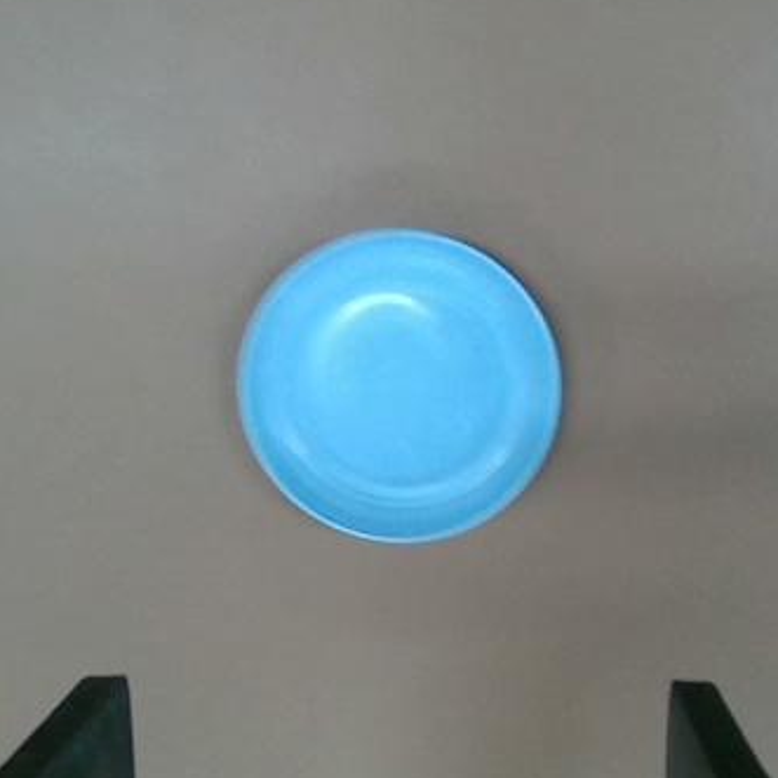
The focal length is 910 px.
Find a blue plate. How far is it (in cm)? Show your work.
Pixel: (398, 356)
Opposite edges: (238, 386), (560, 386)
Size in the image = 560 − 238 = 322 px
True size ≈ 20.1 cm
Distance from the camera = focal length × true size / size in the image = 910 × 20.1 / 322 = 56.8 cm
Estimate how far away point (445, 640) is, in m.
0.63
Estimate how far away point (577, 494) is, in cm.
61.1
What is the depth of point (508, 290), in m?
0.56
